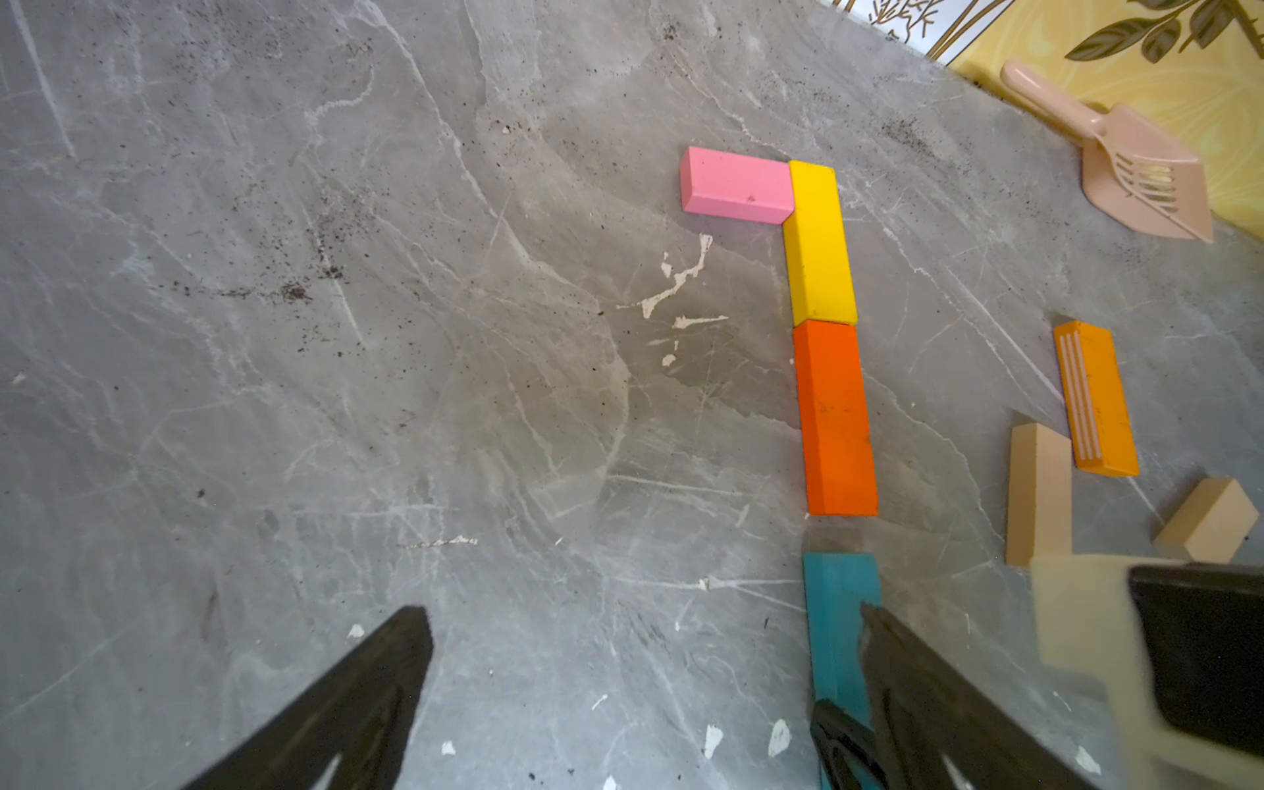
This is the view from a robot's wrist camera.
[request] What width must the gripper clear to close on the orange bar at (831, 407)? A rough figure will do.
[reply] 33 mm
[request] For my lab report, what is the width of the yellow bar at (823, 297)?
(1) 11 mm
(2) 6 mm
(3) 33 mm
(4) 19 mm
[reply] (3) 33 mm
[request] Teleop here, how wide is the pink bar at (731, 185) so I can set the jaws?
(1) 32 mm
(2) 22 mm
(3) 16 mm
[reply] (1) 32 mm
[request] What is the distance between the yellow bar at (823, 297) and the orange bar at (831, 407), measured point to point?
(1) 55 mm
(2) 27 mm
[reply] (1) 55 mm
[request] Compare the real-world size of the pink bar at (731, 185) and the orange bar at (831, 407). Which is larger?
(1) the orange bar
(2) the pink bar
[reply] (1) the orange bar
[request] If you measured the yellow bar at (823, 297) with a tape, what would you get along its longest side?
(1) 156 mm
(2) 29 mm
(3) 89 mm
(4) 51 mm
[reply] (3) 89 mm
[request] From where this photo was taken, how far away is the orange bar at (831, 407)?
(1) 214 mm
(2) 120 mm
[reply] (1) 214 mm
